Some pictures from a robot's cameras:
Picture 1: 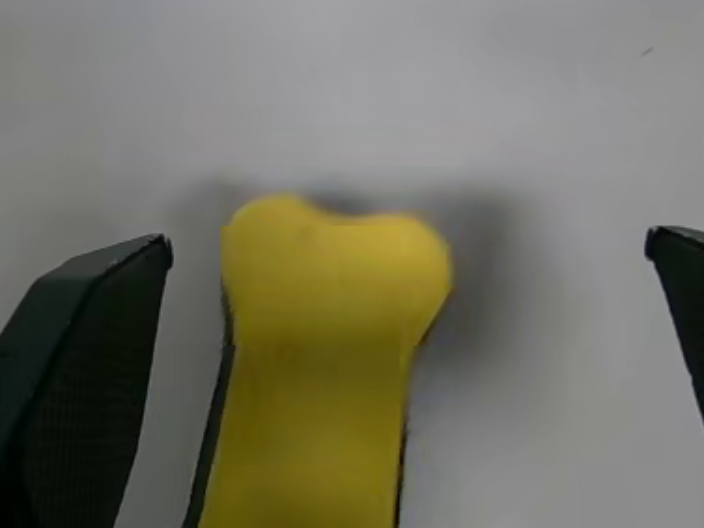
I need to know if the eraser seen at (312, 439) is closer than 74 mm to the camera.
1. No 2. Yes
1.
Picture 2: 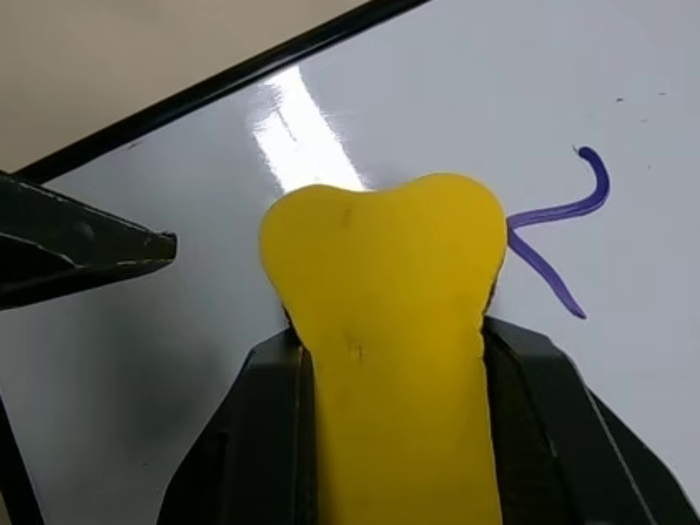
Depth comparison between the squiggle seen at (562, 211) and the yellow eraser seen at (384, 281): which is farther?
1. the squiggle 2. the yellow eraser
1.
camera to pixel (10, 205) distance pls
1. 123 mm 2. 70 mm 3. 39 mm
2.
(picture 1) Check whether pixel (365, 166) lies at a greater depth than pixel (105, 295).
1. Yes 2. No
1.
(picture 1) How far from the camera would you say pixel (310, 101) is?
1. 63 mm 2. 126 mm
2.
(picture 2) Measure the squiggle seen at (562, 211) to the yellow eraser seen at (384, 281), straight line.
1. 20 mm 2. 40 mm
2.
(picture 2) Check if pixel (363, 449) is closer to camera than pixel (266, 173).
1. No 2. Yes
2.
